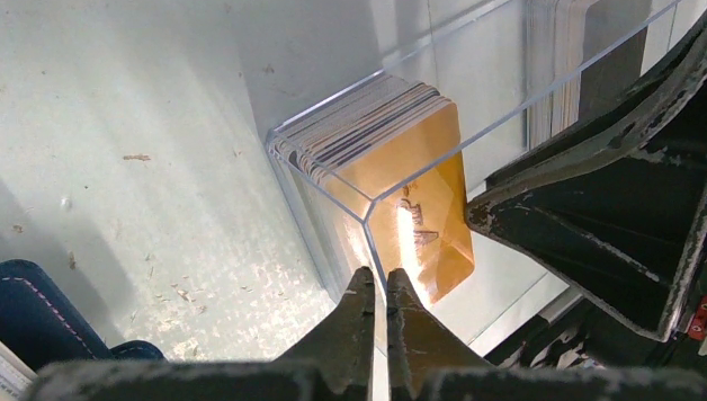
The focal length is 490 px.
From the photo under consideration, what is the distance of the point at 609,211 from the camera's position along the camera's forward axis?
14.1 centimetres

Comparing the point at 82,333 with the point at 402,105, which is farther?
the point at 402,105

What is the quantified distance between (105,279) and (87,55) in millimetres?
69

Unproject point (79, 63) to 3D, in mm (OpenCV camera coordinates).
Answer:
(-70, -35, 130)

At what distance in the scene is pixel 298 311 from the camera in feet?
0.707

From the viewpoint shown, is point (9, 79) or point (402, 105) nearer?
point (9, 79)

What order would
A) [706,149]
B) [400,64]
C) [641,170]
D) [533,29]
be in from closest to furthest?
[706,149] → [641,170] → [400,64] → [533,29]

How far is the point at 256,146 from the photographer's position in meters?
0.169

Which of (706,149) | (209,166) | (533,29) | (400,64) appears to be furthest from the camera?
(533,29)

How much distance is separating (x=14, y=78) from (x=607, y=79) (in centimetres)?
22.8

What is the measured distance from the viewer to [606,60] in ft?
0.708

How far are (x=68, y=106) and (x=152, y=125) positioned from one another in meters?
0.022

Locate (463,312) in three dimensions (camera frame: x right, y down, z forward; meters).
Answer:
(0.071, 0.072, 0.304)

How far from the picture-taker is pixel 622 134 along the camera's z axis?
128 mm

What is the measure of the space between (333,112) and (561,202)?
0.270ft

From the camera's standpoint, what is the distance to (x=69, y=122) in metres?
0.135

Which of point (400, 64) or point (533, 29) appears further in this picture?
point (533, 29)

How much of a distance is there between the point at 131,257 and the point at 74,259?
0.051 feet

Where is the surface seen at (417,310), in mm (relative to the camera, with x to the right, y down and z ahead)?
(14, 24, 104)

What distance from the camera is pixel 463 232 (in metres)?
0.193

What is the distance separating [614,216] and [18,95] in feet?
0.542

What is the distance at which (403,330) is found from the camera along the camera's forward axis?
0.305 feet

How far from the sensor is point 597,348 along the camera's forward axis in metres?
0.408
